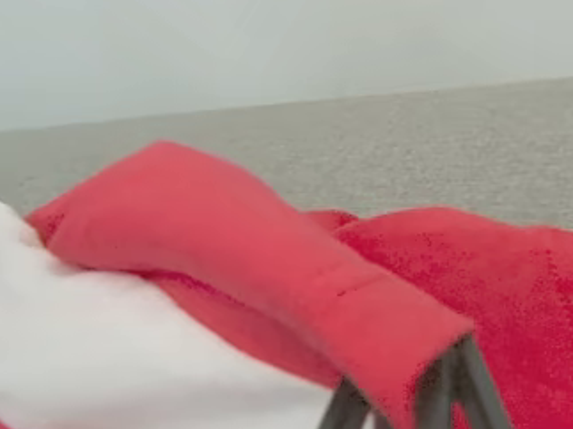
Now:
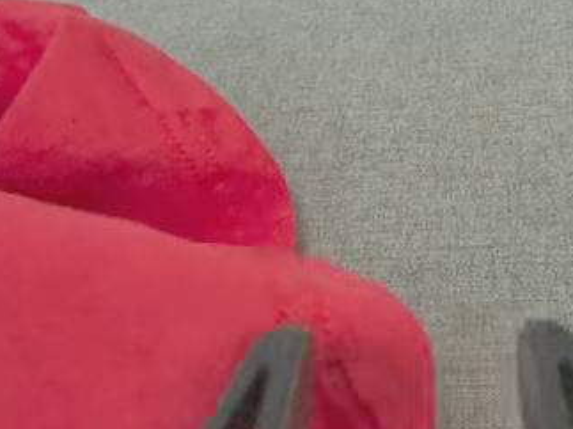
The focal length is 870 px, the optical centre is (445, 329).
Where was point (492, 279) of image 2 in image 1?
out of view
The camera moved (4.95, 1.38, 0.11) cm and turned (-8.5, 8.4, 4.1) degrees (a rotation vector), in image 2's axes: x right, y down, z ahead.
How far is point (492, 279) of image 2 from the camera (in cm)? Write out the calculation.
Match in image 1: out of view, so can't triangulate
Depth: about 19.6 cm
